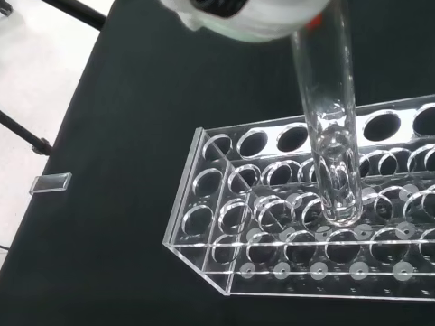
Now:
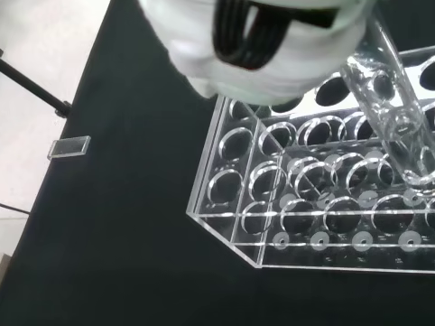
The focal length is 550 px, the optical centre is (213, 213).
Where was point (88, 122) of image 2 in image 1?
[70, 160]
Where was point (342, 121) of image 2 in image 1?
[300, 165]
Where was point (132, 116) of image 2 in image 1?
[111, 155]
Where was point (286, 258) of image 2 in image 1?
[252, 286]
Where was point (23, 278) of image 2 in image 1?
[3, 307]
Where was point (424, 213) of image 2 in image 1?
[369, 244]
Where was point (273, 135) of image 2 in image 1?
[241, 175]
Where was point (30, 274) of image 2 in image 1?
[10, 303]
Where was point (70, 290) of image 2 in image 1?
[50, 317]
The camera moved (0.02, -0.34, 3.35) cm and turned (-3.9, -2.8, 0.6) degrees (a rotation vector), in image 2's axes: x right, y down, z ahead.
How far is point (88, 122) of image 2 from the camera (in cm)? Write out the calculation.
In image 1: (70, 160)
Lens distortion: small
With the camera's turn undone = (70, 160) rotated by (3.9, 2.8, -0.6) degrees = (97, 124)
Disparity in x = 97 - 88 = 9 px, too small to triangulate
Depth ≈ 48.3 cm
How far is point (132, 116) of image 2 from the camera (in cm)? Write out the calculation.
In image 1: (111, 155)
Lens distortion: small
With the camera's turn undone = (111, 155) rotated by (3.9, 2.8, -0.6) degrees = (137, 118)
Disparity in x = 137 - 132 = 5 px, too small to triangulate
Depth ≈ 45.4 cm
